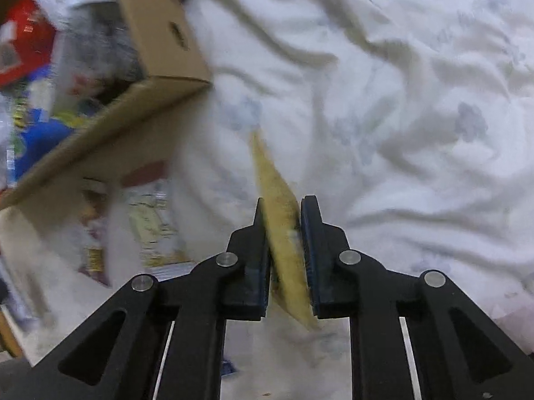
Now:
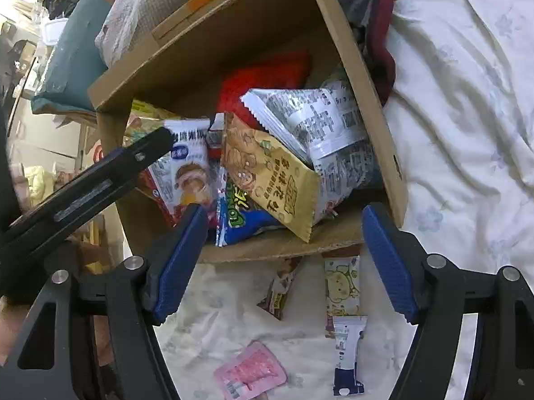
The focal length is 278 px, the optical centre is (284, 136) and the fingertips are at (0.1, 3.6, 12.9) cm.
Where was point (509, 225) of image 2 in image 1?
[361, 96]
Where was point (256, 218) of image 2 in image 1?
[35, 135]
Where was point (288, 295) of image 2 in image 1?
[104, 251]
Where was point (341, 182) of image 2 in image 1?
[97, 52]
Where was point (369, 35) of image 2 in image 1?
out of view
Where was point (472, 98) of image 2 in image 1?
out of view
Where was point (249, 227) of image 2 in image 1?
[31, 152]
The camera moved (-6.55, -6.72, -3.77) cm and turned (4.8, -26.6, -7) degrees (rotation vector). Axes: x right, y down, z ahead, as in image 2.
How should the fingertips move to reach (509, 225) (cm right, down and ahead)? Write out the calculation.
In image 1: (361, 96)
Lens distortion: too large to triangulate
Depth ≈ 14.7 cm
Right of the camera ≈ 16.7 cm
Down from the camera ≈ 6.6 cm
From the fingertips = (right, down, depth) - fingertips = (16.7, 6.6, 14.7) - (0.1, 3.6, 12.9) = (16.6, 3.0, 1.8) cm
Between the fingers? no
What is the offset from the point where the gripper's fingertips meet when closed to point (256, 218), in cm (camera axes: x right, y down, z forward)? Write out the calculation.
In image 1: (35, 135)
Lens distortion: too large to triangulate
Depth ≈ 21.6 cm
Right of the camera ≈ -2.3 cm
Down from the camera ≈ 6.6 cm
From the fingertips = (right, down, depth) - fingertips = (-2.3, 6.6, 21.6) - (0.1, 3.6, 12.9) = (-2.4, 3.0, 8.7) cm
Between the fingers? no
